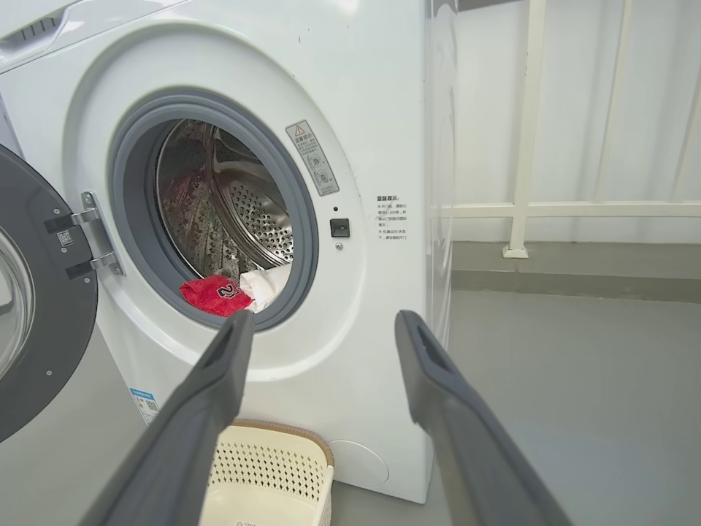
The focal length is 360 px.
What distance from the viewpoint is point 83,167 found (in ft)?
1.51

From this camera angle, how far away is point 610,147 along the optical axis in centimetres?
100.5

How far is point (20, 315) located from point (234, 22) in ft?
1.47

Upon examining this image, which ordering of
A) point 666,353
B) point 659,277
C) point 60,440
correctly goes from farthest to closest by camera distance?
point 659,277, point 666,353, point 60,440

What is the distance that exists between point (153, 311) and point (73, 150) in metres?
0.26

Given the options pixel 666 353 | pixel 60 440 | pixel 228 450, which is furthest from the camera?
pixel 666 353

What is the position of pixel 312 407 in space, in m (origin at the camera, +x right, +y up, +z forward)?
(-0.053, -0.204, 0.495)

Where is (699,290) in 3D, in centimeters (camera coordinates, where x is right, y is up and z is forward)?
(90.7, -7.1, 98.4)

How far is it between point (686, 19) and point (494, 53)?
0.42 meters

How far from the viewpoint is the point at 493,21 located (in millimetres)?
941

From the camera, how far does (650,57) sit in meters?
0.90

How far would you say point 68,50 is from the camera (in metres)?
0.38

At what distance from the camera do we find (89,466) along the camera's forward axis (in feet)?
2.06

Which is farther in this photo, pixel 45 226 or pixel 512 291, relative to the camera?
pixel 512 291

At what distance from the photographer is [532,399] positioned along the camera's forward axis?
0.73m

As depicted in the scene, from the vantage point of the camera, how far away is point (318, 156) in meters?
0.36

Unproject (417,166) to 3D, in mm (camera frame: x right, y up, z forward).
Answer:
(59, 85, 327)

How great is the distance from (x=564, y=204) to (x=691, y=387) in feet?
1.77

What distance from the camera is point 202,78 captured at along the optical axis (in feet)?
1.19

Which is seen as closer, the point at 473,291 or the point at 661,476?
the point at 661,476

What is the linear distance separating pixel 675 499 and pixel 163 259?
832mm

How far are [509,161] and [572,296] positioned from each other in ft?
1.41

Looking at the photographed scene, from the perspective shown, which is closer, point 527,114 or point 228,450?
point 228,450
